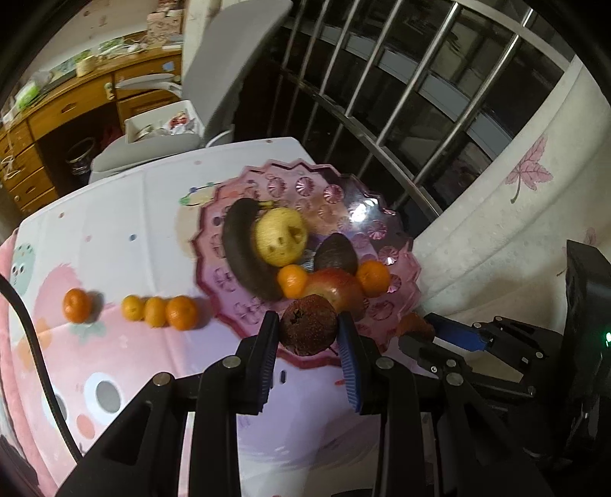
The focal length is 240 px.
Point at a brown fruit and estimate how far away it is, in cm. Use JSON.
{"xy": [308, 330], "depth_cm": 11.1}
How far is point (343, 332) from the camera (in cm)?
10.2
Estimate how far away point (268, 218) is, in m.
0.27
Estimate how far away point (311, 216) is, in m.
0.35
